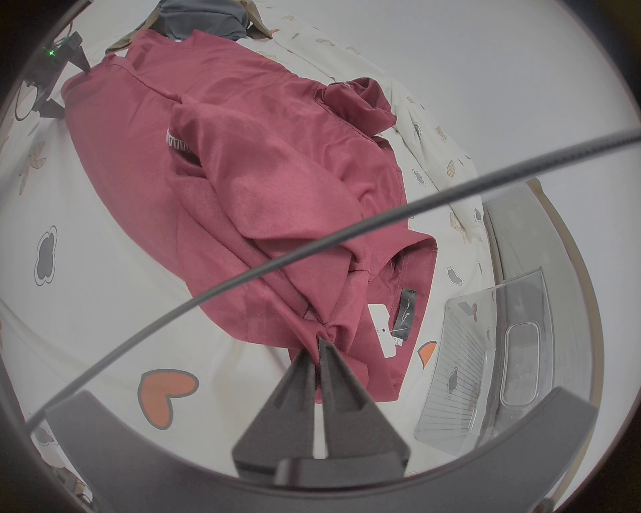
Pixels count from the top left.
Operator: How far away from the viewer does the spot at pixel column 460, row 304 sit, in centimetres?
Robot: Approx. 22.0 centimetres
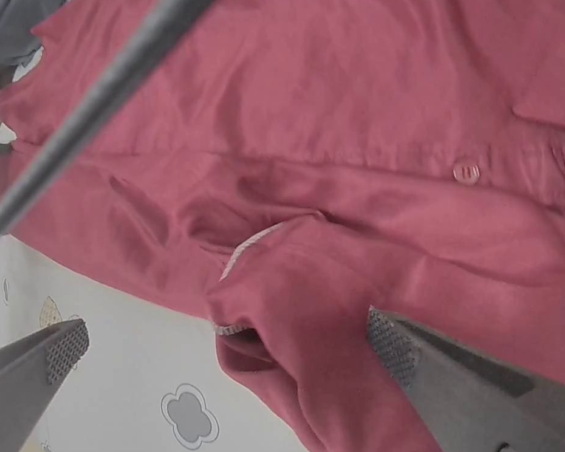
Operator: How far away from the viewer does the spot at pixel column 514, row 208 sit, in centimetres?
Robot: Approx. 12.3 centimetres
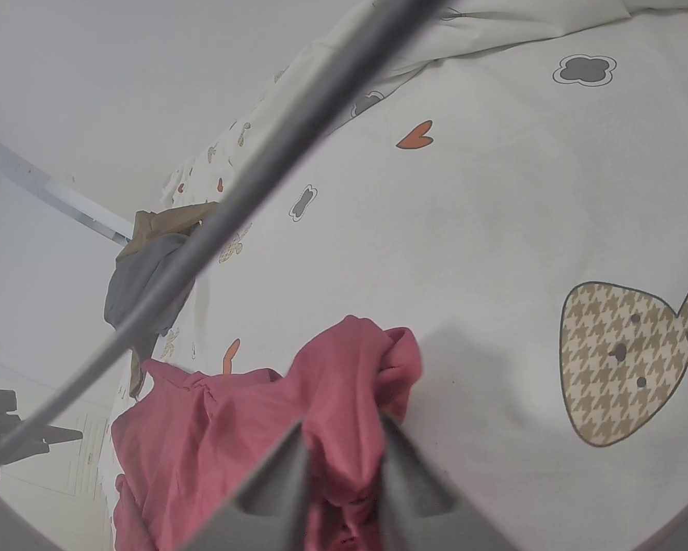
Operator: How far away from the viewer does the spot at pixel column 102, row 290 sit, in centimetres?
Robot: Approx. 235.6 centimetres
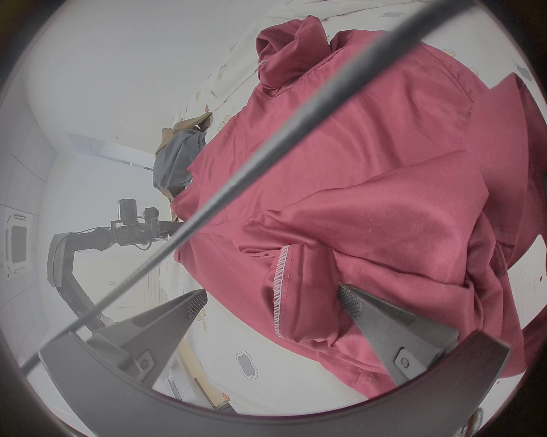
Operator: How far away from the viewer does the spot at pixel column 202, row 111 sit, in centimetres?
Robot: Approx. 64.4 centimetres
